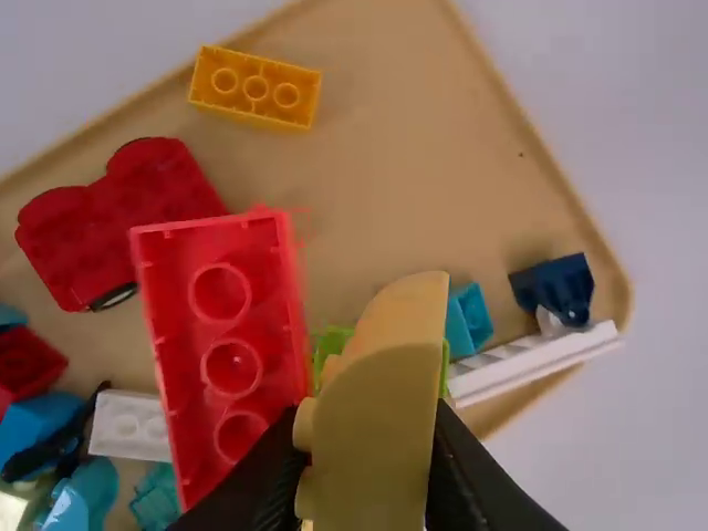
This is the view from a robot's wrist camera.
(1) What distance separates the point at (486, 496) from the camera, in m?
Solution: The point at (486, 496) sits about 0.061 m away.
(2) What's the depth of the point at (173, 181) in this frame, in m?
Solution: Depth: 0.227 m.
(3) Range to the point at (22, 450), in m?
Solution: Maybe 0.202 m.
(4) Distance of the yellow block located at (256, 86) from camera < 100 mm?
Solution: no
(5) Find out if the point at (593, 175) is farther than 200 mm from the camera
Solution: yes
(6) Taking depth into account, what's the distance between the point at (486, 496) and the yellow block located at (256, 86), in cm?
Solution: Just about 23.2 cm.
